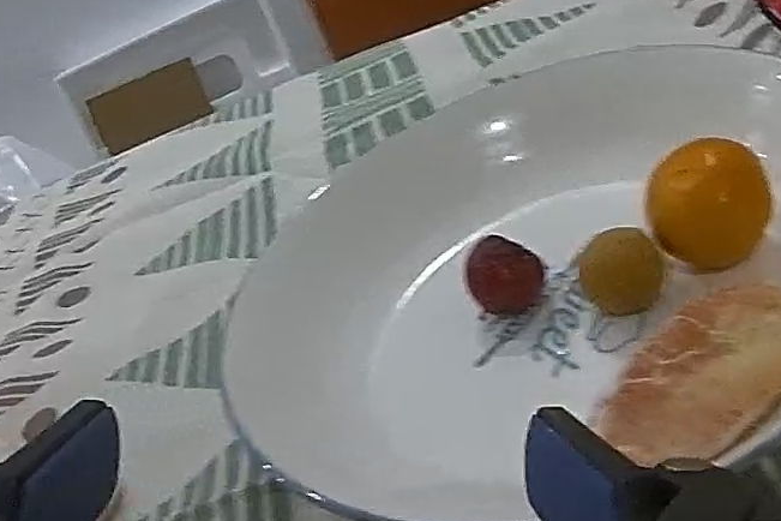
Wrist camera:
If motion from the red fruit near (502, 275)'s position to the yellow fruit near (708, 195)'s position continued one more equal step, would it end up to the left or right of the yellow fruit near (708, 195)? right
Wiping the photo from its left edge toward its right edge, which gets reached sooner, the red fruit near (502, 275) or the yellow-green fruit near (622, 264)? the red fruit
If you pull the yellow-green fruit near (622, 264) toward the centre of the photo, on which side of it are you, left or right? left
